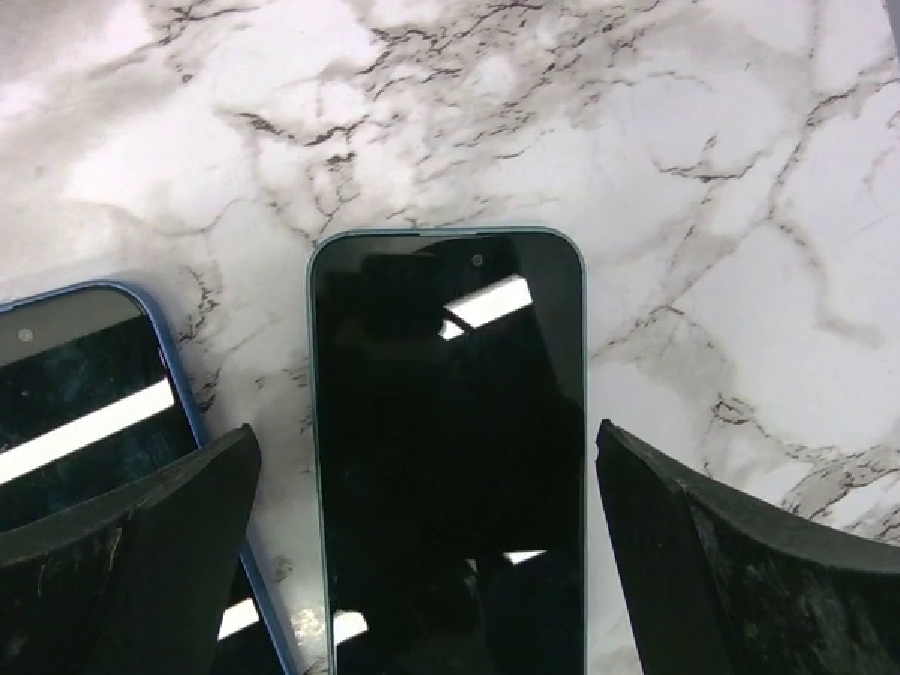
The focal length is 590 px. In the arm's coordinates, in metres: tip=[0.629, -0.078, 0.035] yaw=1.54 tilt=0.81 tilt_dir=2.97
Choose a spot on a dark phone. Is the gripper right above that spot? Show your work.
Dark phone: at (446, 450)
Spot straight below the gripper: (423, 435)
Gap right in the image ≈ 0.006 m
Gap up in the image ≈ -0.005 m
Image right, in the arm's axes = (cos(yaw), sin(yaw)) = (cos(1.54), sin(1.54)) = (0.031, 1.000)
Image up, in the arm's axes = (-sin(yaw), cos(yaw)) = (-1.000, 0.031)
Move = gap right × image right + gap up × image up = 0.006 × (0.031, 1.000) + (-0.005) × (-1.000, 0.031) = (0.005, 0.006) m
New position = tip + move = (0.629, -0.078) + (0.005, 0.006) = (0.634, -0.072) m
Length of the move = √(0.005² + 0.006²) = 0.008 m
Lined up (within 0.02 m)? 0.008 < 0.02, so yes
